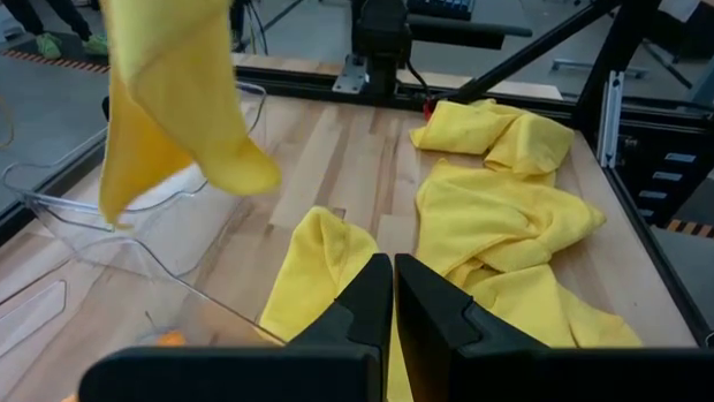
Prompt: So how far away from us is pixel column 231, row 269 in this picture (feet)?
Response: 1.3 feet.

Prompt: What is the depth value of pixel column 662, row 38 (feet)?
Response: 10.9 feet.

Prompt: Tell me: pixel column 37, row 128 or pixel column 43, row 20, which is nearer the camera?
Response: Pixel column 37, row 128.

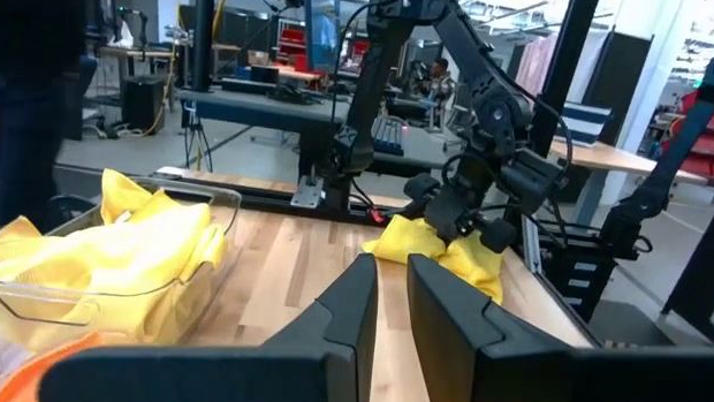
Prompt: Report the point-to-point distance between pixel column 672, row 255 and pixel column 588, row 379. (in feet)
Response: 13.9 feet.

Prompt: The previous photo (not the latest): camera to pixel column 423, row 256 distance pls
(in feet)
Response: 1.2 feet.

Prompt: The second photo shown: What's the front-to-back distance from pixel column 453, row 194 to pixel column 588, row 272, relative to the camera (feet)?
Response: 0.7 feet.

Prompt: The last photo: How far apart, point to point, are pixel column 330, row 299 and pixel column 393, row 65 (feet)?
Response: 2.0 feet.

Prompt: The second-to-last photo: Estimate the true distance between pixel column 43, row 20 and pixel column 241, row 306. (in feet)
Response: 13.8 feet.

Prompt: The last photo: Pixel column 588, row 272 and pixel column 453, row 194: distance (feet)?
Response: 1.4 feet.

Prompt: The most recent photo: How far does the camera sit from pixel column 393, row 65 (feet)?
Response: 2.1 feet.

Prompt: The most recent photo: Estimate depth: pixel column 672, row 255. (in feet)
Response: 10.6 feet.

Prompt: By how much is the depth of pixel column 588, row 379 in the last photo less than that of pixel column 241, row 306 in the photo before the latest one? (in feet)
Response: 1.1 feet.

